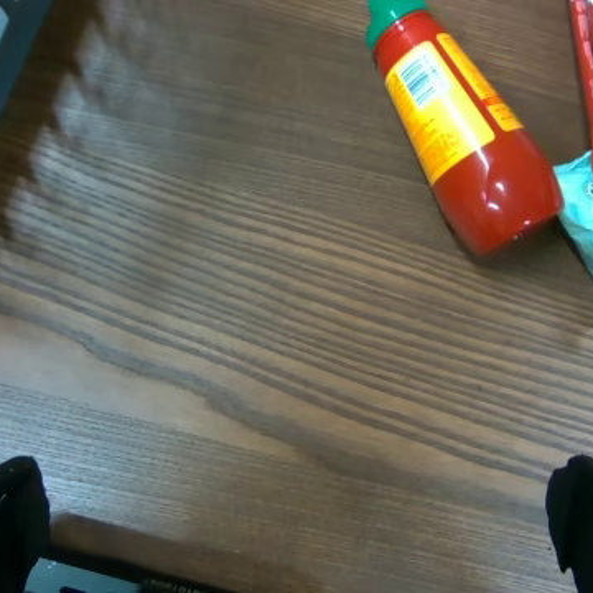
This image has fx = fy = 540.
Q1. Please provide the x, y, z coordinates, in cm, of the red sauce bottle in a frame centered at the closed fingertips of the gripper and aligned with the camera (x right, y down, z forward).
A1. (9.7, -10.4, 18.8)

